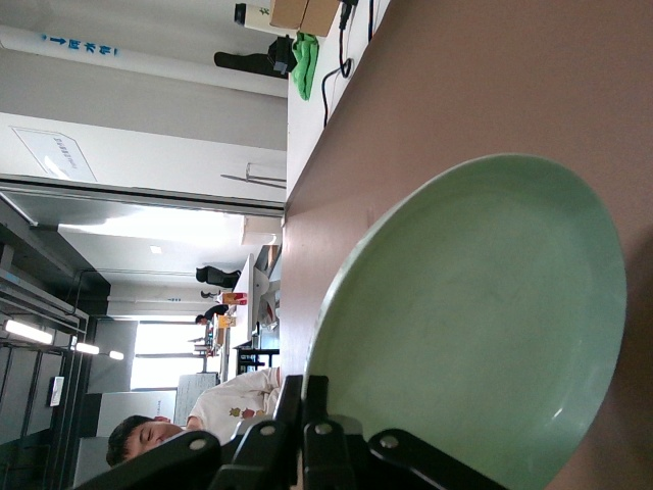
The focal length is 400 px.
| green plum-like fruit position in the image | No green plum-like fruit in view |
